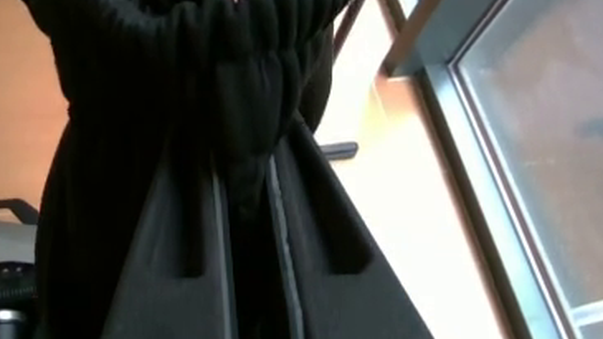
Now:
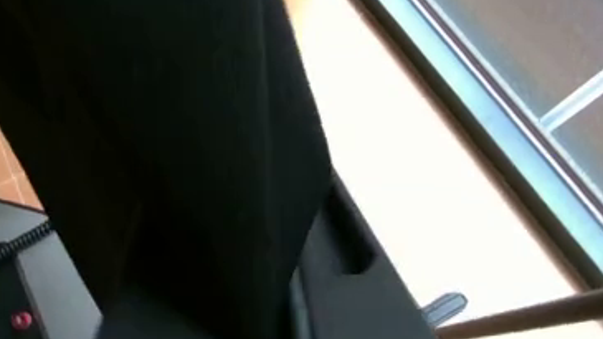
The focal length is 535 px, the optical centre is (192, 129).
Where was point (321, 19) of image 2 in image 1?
[402, 160]
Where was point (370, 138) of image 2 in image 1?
[413, 287]
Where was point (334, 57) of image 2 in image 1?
[403, 199]
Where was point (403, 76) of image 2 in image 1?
[462, 241]
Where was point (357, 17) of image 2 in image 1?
[436, 170]
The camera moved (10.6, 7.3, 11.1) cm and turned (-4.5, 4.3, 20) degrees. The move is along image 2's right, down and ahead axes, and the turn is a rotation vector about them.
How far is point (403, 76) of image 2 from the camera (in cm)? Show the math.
In image 1: (462, 241)
Lens distortion: small
With the camera's turn undone = (462, 241) rotated by (4.5, -4.3, -20) degrees = (426, 108)
Parallax in y = 108 - 76 = 32 px
Pixels from centre = 108 - 129 = -21 px
Depth = (focal length * move down - pixels from centre * move ahead) / parallax = (535 * 7.3 - (-21) * 11.1) / 32 = (3905.5 - (-233.1)) / 32 = 4138.6 / 32 = 129.3 cm
